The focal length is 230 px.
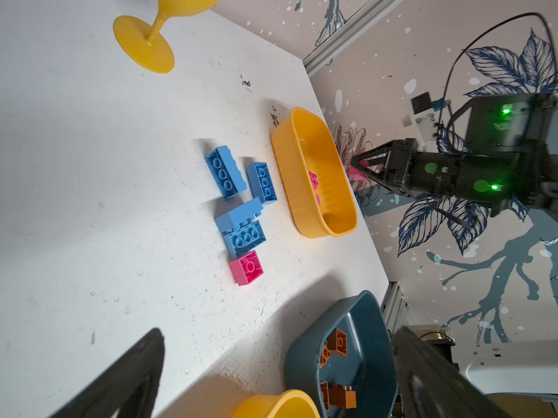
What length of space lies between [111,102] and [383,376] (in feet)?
1.864

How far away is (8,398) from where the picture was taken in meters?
0.153

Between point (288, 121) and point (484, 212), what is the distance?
21.83 inches

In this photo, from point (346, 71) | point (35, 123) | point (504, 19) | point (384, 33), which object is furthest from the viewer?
point (346, 71)

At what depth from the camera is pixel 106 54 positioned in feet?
0.872

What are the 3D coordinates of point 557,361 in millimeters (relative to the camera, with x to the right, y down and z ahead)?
(393, 201, 337)

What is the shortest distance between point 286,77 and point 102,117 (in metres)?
0.480

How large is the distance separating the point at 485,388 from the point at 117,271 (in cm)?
56.0

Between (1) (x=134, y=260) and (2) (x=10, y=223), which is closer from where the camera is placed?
(2) (x=10, y=223)

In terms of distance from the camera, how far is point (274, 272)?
0.367 m

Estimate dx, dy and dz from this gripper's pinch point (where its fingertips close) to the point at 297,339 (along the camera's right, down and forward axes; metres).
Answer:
(0.028, 0.128, 0.251)

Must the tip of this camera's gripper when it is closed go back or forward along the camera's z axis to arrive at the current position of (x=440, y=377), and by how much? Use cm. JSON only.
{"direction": "back", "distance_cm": 2.6}

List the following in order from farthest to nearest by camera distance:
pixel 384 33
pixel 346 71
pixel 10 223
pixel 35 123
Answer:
pixel 346 71 → pixel 384 33 → pixel 35 123 → pixel 10 223

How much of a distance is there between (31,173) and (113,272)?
99 millimetres

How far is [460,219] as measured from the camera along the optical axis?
63.0cm

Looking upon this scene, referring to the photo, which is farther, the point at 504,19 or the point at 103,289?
the point at 504,19

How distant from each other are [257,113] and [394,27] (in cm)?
47.9

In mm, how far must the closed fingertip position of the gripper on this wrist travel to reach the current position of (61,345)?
186

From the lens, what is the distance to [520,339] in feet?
2.021

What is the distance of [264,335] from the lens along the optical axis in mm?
318

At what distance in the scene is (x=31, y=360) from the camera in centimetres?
16.4

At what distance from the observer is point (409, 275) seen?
2.445 ft

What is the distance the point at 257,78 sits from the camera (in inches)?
19.63

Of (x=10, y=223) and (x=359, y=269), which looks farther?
(x=359, y=269)

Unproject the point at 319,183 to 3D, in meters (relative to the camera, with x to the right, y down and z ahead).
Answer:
(0.096, -0.058, 0.554)

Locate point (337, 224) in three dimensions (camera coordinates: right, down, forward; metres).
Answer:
(0.129, 0.032, 0.520)

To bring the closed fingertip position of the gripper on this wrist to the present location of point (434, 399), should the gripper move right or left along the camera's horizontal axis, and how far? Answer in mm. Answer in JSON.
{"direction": "right", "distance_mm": 48}
